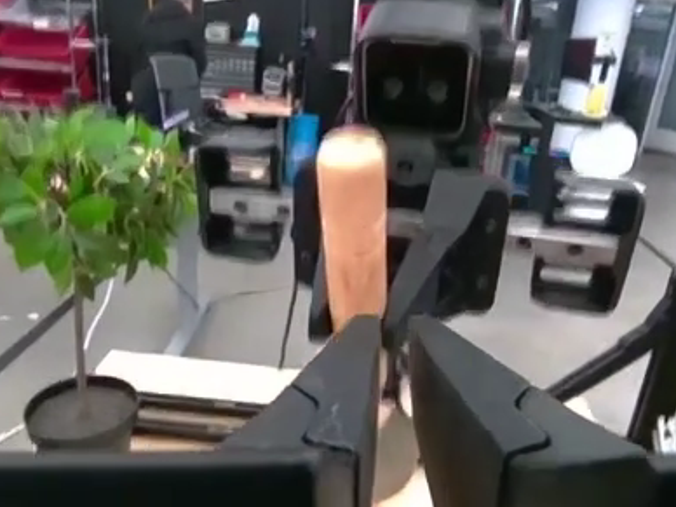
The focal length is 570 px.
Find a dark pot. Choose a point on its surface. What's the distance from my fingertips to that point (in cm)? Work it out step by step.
Where the fingertips would meet: pixel (396, 345), depth ≈ 11.0 cm
Dark pot: pixel (70, 424), depth ≈ 61.6 cm
Ahead = object depth - fingertip depth = 61.6 - 11.0 = 50.6 cm
Right of the fingertips ≈ -31.1 cm
Down from the fingertips ≈ 17.5 cm
Total distance = √(ahead² + right² + down²) = √(50.6² + (-31.1)² + 17.5²) = 61.9 cm
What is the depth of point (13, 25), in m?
4.30
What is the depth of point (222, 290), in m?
3.06
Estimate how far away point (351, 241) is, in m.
0.14
